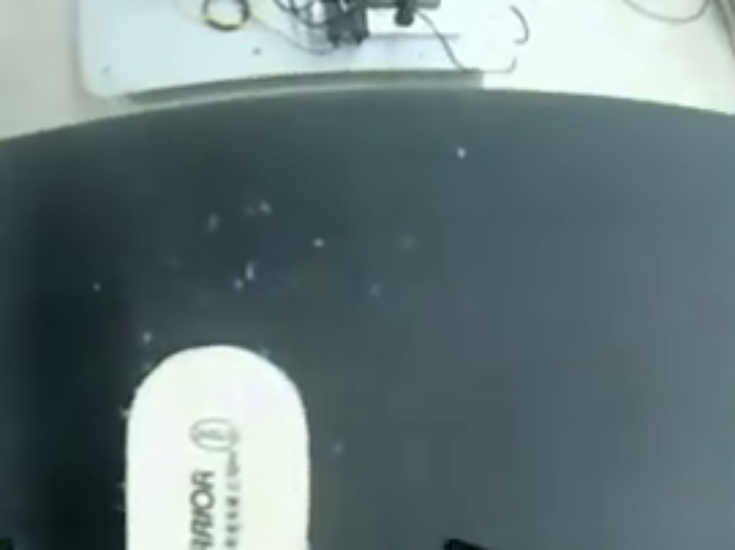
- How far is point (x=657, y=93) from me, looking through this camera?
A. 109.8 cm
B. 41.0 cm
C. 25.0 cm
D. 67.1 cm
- A
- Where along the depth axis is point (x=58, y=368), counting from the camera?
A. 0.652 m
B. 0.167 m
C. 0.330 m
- C
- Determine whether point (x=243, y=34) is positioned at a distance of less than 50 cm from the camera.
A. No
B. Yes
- A
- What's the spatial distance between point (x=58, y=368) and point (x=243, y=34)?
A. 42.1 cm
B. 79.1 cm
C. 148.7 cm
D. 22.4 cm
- B
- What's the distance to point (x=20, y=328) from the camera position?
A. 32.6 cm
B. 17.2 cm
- A
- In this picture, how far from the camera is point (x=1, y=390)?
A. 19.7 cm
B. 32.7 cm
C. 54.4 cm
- B
